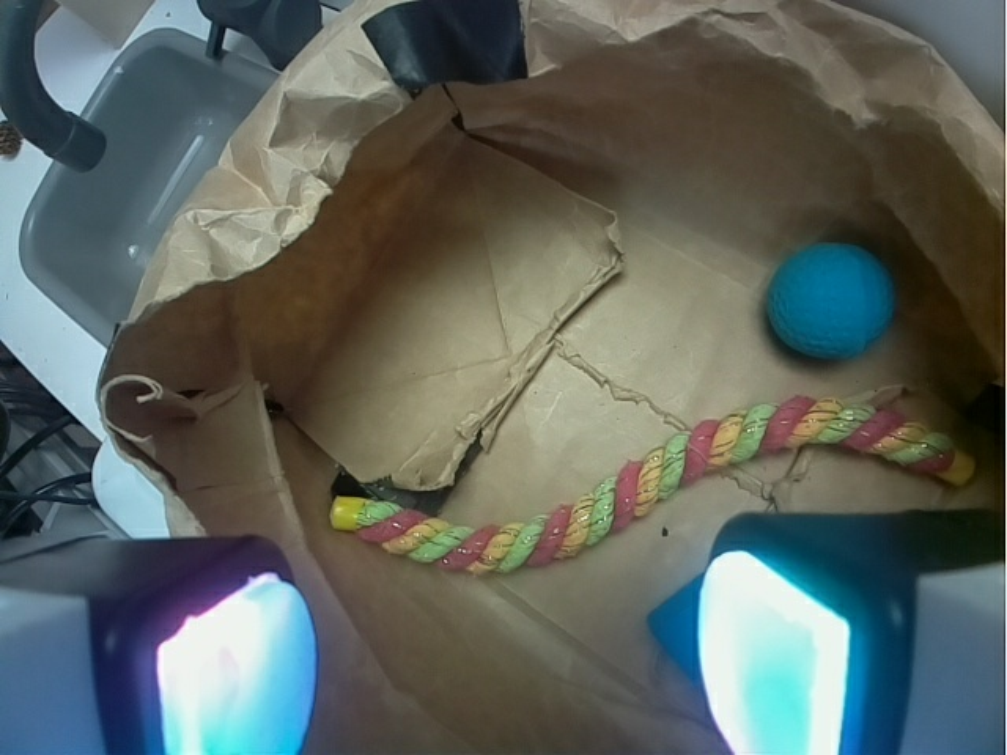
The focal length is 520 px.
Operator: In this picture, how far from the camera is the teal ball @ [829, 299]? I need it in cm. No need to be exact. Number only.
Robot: 16
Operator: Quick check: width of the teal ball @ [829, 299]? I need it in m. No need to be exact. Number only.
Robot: 0.04
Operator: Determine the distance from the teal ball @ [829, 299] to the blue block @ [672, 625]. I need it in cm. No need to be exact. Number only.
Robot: 12
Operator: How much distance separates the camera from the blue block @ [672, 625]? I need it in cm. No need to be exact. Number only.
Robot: 18
